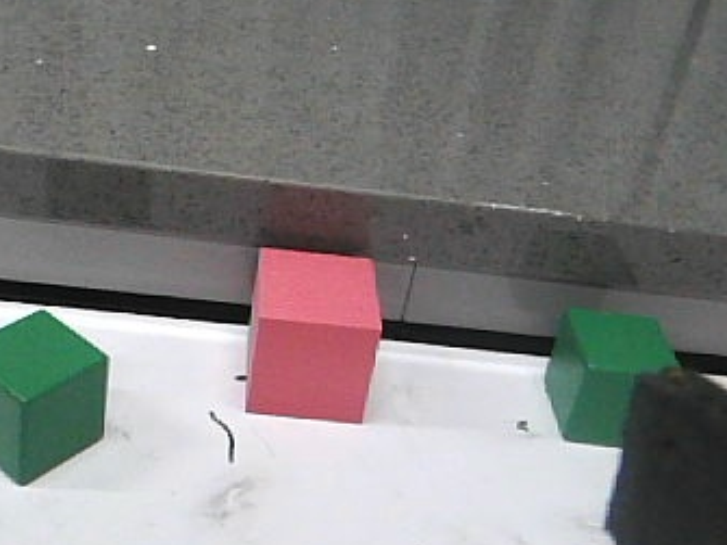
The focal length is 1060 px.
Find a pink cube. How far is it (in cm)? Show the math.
Pixel: (317, 324)
Edge pixels: (307, 415), (323, 255)
Apparent size = sqrt((323 - 307)**2 + (415 - 255)**2) = 161 px
Actual size ~ 8.0 cm
Distance from the camera = focal length * actual size / apparent size = 1060 * 8.0 / 161 = 52.7 cm
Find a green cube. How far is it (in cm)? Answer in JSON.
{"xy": [33, 381], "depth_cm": 45.8}
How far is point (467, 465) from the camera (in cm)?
51.5
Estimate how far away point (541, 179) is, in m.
0.582
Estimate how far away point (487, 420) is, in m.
0.545
